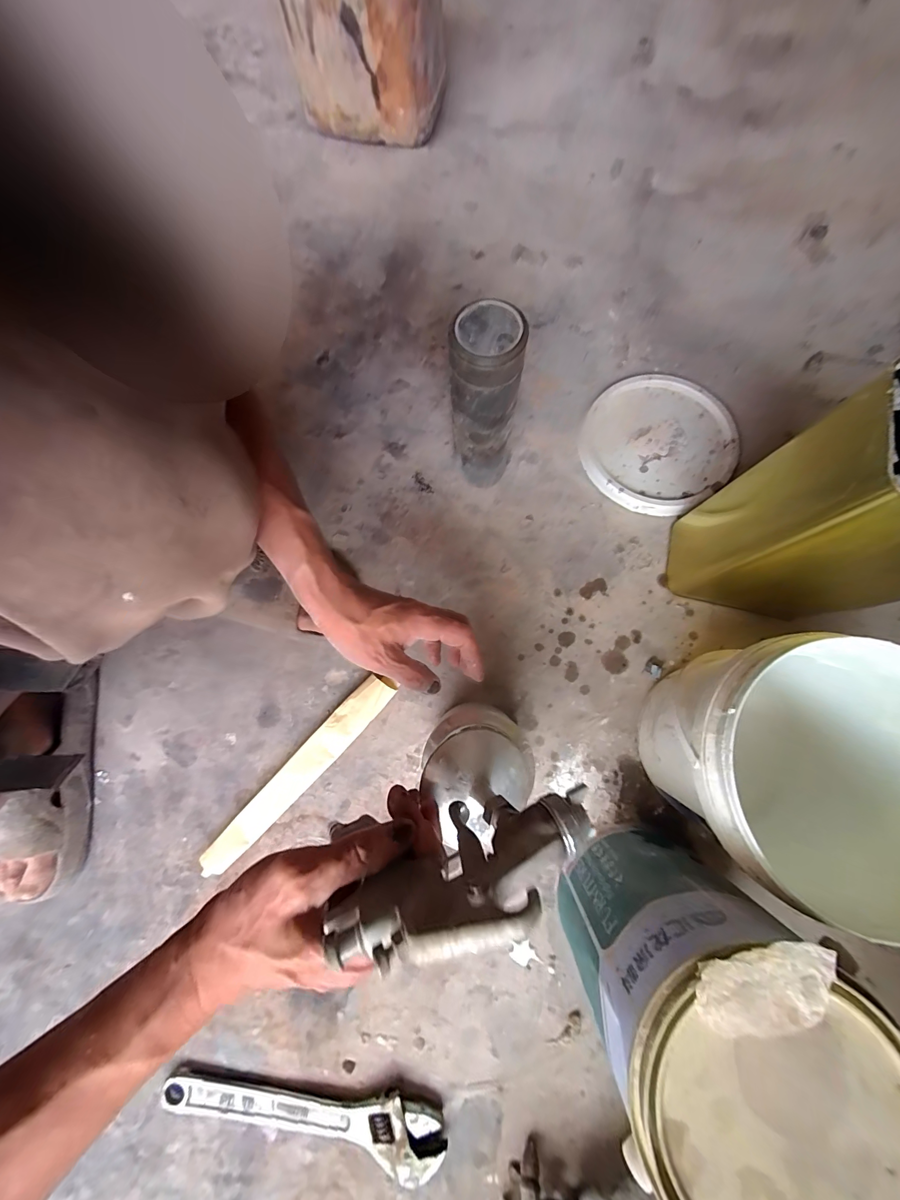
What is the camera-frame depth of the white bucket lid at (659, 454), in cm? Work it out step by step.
Edges: (577, 445), (739, 445)
True size across the view ≈ 21.5 cm
Size in pixels = 739 − 577 = 162 px
Focal length ≈ 390 px
Distance from the camera = focal length × true size ÷ size in pixels = 390 × 21.5 ÷ 162 = 51.8 cm
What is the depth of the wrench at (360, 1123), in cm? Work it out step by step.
Edges: (177, 1069), (445, 1156)
True size across the view ≈ 28.5 cm
Size in pixels = √((445 − 177)² + (1156 − 1069)²) = 282 px
Distance from the camera = focal length × true size ÷ size in pixels = 390 × 28.5 ÷ 282 = 39.4 cm
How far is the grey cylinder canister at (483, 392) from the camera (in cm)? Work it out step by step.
Edges: (488, 299), (488, 486)
True size across the view ≈ 20.7 cm
Size in pixels = 486 − 299 = 187 px
Distance from the camera = focal length × true size ÷ size in pixels = 390 × 20.7 ÷ 187 = 43.2 cm
